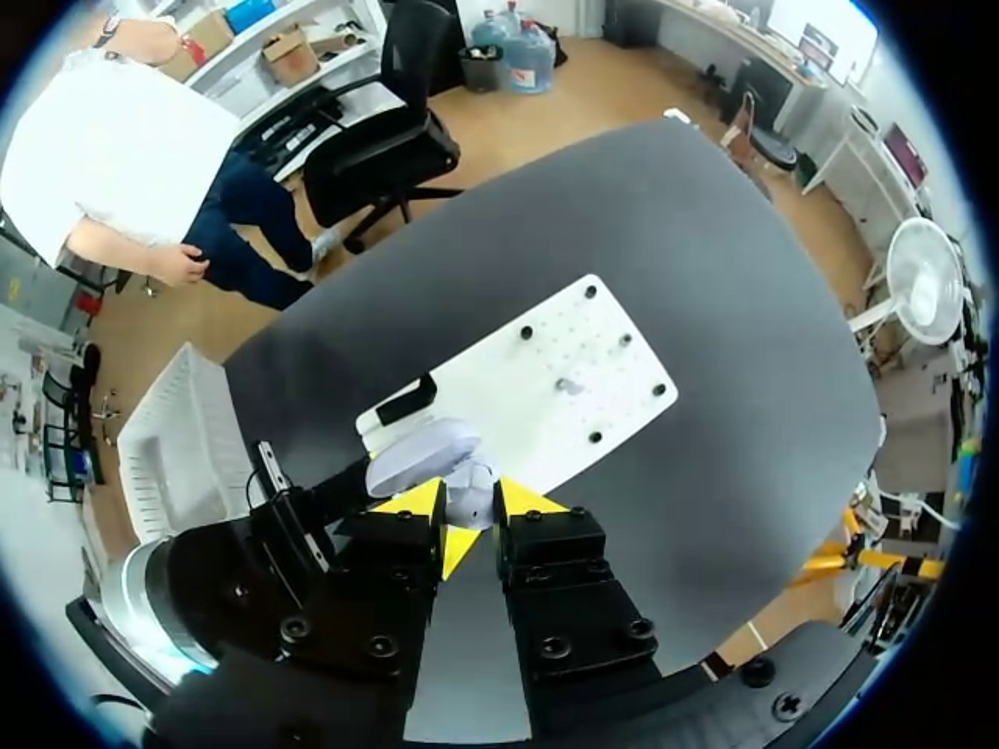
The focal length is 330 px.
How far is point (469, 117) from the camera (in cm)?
143.1
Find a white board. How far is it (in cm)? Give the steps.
Position in the image: (542, 433)
Edge pixels: (475, 343), (563, 483)
Apparent size = sqrt((563 - 475)^2 + (483 - 343)^2) = 165 px
Actual size: about 16.1 cm
Depth = focal length * actual size / apparent size = 330 * 16.1 / 165 = 32.2 cm
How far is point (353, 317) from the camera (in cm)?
36.6
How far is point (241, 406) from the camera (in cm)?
36.5
